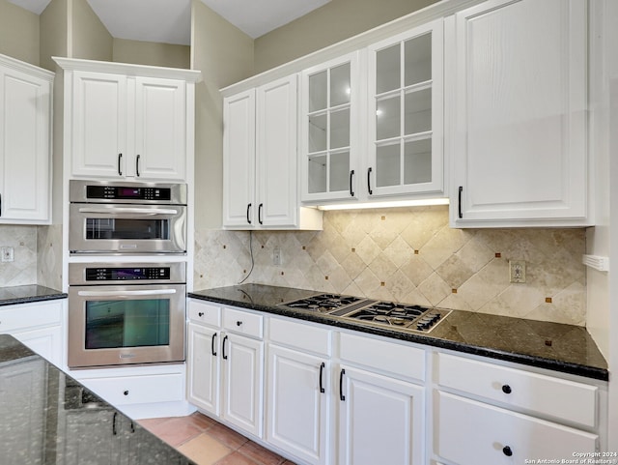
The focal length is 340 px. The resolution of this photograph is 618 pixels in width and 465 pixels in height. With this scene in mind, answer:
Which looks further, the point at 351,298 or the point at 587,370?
the point at 351,298

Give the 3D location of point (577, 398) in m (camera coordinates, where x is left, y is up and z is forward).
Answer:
(-0.93, -0.57, 1.17)

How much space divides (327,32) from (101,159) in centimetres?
192

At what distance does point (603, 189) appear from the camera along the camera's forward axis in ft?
4.10

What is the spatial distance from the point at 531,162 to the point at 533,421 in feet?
3.40

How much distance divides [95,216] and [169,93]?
102 cm

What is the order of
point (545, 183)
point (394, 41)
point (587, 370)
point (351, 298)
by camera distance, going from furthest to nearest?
point (351, 298) > point (394, 41) > point (545, 183) > point (587, 370)

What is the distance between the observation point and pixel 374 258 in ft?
7.51

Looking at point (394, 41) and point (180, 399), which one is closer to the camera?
point (394, 41)

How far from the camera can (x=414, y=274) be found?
6.97 ft

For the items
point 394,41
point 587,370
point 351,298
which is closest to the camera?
point 587,370

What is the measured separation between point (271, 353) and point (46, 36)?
2.99m

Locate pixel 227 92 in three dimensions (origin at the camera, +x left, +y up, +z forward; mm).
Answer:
(640, 1098, 2662)

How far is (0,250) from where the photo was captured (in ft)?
8.57

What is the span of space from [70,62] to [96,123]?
1.38 feet

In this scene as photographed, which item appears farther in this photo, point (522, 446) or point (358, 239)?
point (358, 239)

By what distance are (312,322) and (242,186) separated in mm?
1230

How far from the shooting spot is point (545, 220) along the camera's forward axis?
146cm

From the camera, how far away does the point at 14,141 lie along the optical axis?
2383mm

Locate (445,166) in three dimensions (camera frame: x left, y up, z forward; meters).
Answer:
(-0.69, 0.33, 1.71)

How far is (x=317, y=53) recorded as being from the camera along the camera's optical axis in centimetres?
216

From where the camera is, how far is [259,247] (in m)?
2.94

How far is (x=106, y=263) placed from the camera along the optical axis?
2.38 meters
